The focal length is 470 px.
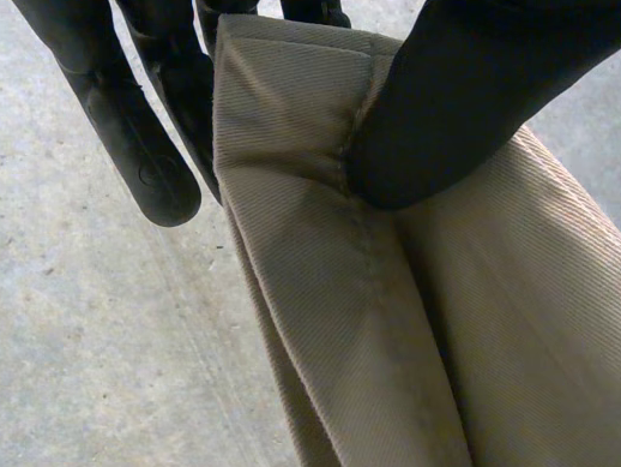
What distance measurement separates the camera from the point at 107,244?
61.8cm

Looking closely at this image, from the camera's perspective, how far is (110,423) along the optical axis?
588 millimetres

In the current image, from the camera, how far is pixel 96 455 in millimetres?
576

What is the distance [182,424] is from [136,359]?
105 millimetres

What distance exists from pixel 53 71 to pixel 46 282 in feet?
0.942

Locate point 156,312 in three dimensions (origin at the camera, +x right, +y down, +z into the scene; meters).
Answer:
(-0.207, 0.106, 0.629)

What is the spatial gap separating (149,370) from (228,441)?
0.472 feet

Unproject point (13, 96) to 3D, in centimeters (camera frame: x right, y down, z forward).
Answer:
(-39.2, -18.1, 59.8)

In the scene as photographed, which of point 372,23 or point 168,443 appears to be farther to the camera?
point 372,23

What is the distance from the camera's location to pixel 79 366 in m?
0.584

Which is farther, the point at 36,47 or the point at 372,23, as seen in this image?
the point at 372,23

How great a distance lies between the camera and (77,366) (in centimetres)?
58.3

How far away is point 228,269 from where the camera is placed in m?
0.675

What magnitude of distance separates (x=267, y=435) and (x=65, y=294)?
13.02 inches

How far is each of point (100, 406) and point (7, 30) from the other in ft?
1.676

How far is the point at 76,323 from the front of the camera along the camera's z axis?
590 millimetres

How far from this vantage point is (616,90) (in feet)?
3.481

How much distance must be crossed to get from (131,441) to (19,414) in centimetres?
13.5

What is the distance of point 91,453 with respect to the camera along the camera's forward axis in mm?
575

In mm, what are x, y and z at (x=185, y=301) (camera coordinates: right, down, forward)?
(-172, 94, 645)
